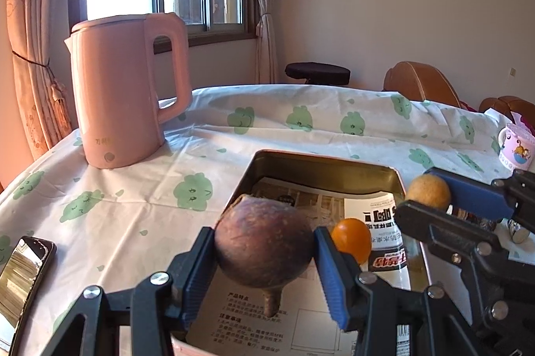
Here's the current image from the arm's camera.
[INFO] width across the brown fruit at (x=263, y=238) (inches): 1.7
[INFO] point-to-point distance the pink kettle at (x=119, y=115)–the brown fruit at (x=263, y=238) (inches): 11.3
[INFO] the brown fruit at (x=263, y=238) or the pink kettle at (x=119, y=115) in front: brown fruit
